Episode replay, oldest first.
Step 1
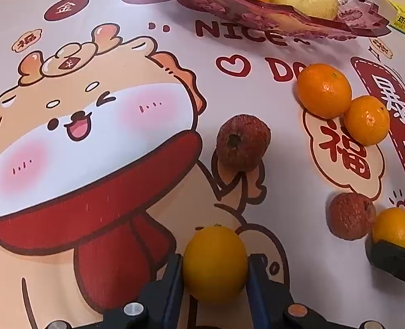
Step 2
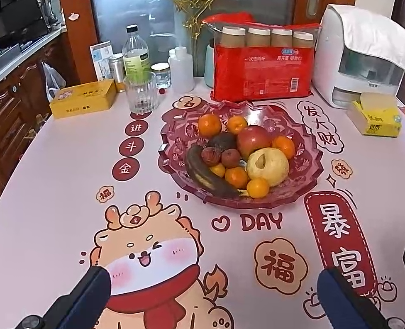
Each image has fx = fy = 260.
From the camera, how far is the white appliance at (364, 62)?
54.3 centimetres
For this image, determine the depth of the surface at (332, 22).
52.6 centimetres
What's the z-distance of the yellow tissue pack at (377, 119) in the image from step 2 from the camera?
53.8 centimetres
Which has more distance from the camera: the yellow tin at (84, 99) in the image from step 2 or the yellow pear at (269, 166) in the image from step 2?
The yellow tin
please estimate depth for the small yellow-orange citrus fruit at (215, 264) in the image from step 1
9.7 centimetres
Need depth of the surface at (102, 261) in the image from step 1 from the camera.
11.9 centimetres
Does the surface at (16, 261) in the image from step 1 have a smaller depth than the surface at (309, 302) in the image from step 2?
Yes
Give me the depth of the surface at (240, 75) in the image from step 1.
19.6 centimetres
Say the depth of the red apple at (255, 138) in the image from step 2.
44.6 centimetres
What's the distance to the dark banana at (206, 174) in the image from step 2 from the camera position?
38.6 centimetres
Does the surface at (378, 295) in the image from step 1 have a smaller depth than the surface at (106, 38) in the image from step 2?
Yes
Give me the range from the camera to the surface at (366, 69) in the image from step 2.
55.5 centimetres
